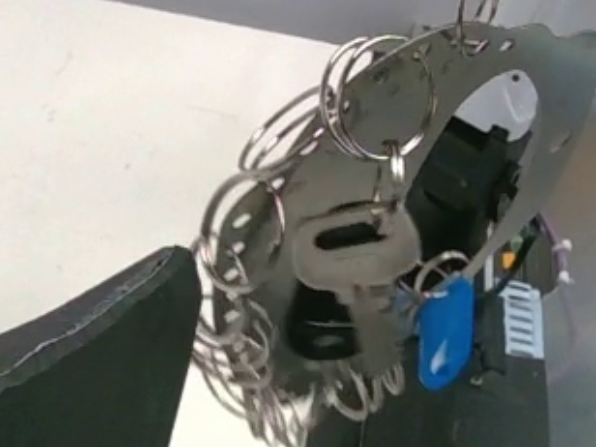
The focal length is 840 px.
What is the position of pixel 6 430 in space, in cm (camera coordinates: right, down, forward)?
(-2.8, 2.0, 8.8)

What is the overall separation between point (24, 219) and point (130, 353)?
22.42 inches

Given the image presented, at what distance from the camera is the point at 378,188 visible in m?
0.163

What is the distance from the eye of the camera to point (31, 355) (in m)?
0.102

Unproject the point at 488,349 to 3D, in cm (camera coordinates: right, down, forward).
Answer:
(14.1, 9.3, 61.4)

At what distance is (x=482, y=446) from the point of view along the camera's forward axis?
0.564 meters

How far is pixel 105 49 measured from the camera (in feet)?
2.627

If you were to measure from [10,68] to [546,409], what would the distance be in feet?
1.758

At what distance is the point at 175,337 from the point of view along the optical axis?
0.463 ft

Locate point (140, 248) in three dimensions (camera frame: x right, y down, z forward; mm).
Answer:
(-114, 18, 653)

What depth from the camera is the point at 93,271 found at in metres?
0.635

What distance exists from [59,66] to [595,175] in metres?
0.497

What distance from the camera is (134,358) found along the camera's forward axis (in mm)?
123

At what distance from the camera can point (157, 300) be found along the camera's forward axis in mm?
132

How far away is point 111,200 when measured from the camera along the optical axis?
0.681 meters
